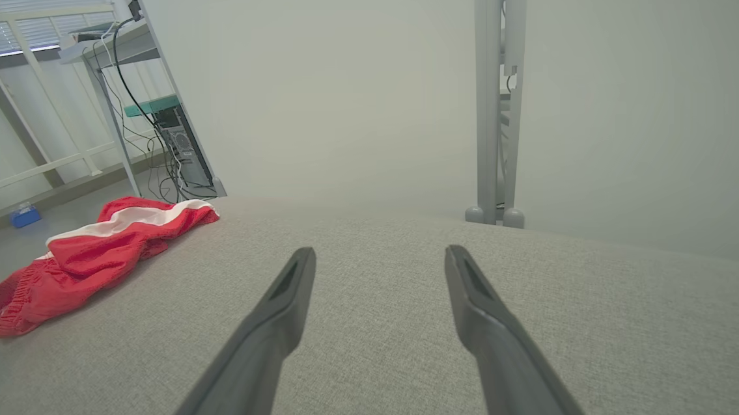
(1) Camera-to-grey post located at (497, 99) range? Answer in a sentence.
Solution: Seen from the camera, the grey post located at (497, 99) lies at a depth of 56.4 cm.
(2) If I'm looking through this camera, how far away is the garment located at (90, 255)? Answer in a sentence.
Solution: The z-distance from the camera to the garment located at (90, 255) is 38.6 cm.
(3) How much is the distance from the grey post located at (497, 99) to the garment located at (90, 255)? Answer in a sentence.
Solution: From the grey post located at (497, 99) to the garment located at (90, 255) it is 63.9 cm.
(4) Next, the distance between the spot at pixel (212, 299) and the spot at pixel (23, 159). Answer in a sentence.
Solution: Measured in 3D, the distance from the spot at pixel (212, 299) to the spot at pixel (23, 159) is 287.4 cm.
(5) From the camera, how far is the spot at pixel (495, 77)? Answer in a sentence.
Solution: The z-distance from the camera to the spot at pixel (495, 77) is 54.8 cm.
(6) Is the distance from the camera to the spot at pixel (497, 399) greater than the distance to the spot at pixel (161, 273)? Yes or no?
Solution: No
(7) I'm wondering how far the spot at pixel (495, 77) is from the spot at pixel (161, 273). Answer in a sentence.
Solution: The Euclidean distance from the spot at pixel (161, 273) to the spot at pixel (495, 77) measures 57.3 cm.
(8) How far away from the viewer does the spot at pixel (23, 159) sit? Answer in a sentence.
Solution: The distance between the lens and the spot at pixel (23, 159) is 213.2 cm.
